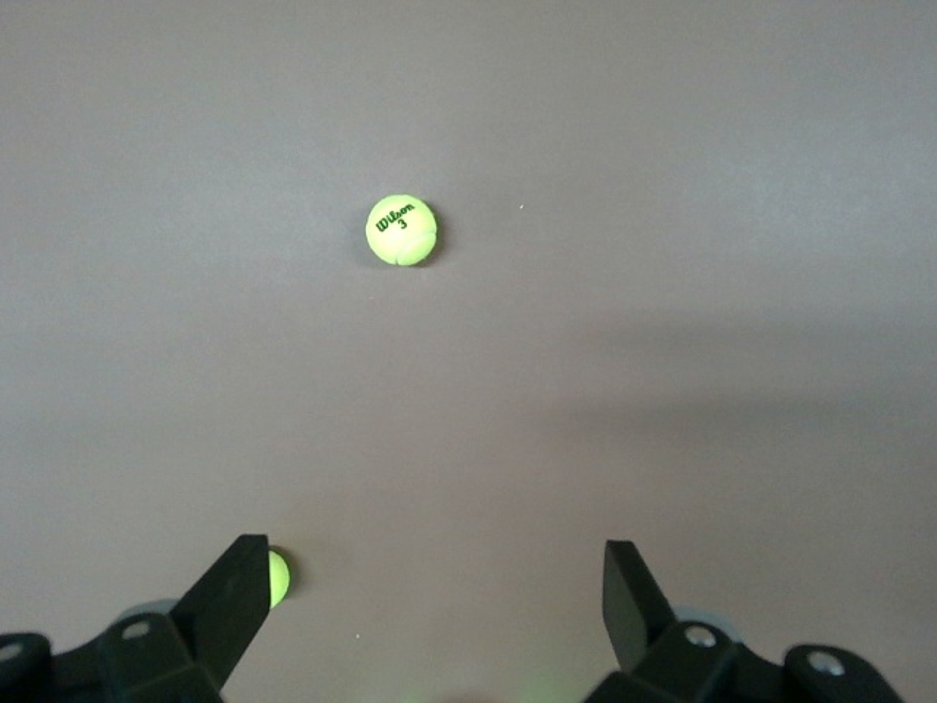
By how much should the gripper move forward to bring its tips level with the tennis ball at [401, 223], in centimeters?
Only counting the approach direction, the tennis ball at [401, 223] is forward of the fingertip plane by 38.4 cm.
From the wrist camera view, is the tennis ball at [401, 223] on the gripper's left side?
yes
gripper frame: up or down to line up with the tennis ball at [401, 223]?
In the gripper's own frame, the vertical direction toward the tennis ball at [401, 223] is up.
